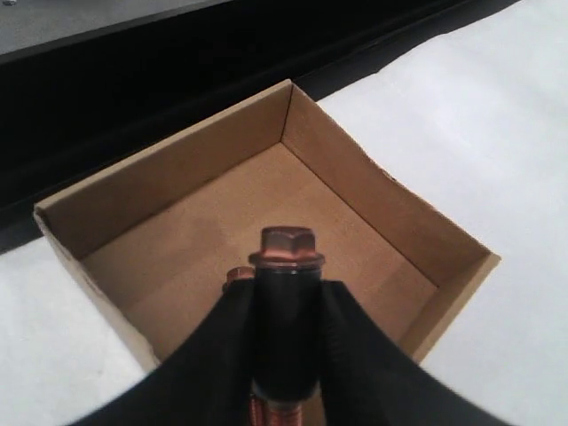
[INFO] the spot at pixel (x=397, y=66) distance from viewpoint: 368 mm.
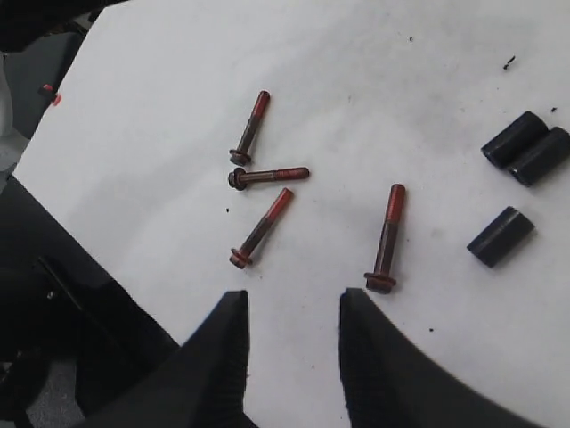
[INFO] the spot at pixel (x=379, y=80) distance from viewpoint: 343 mm.
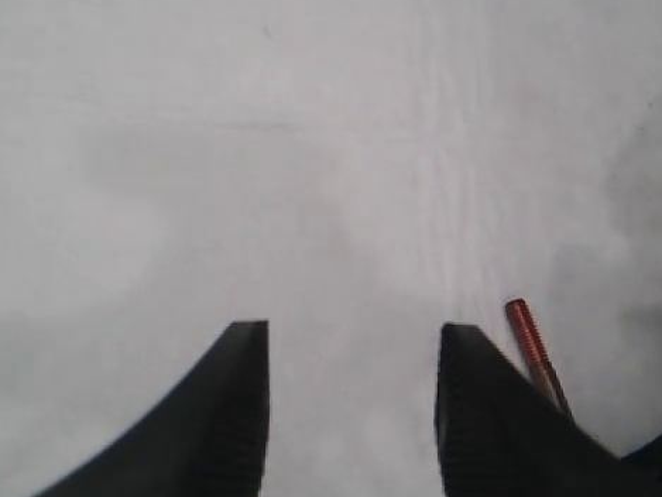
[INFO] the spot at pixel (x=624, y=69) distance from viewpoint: 355 mm.
